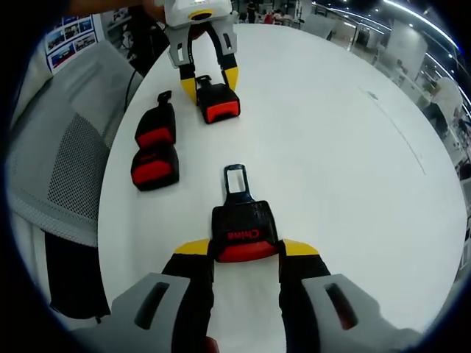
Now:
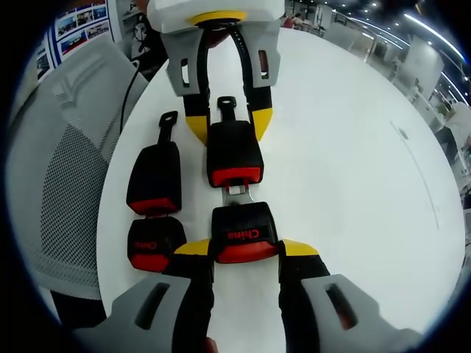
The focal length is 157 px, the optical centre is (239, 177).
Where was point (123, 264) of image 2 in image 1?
[125, 200]
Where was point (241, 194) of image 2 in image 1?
moved
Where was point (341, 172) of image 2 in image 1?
[301, 118]
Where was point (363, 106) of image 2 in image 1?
[326, 77]
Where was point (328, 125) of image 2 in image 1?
[289, 90]
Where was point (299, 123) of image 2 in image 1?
[263, 91]
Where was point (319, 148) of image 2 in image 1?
[280, 105]
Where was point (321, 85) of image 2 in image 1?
[286, 65]
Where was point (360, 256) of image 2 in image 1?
[329, 176]
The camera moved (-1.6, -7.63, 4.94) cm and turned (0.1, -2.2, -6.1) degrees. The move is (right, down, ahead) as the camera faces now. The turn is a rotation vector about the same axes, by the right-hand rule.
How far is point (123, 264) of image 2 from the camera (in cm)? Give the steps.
Same point in image 1: (125, 200)
Lens distortion: too large to triangulate
Estimated depth ≈ 10.9 cm
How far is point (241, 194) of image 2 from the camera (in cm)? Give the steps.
Same point in image 1: it moved, so can't triangulate
Estimated depth ≈ 14.7 cm
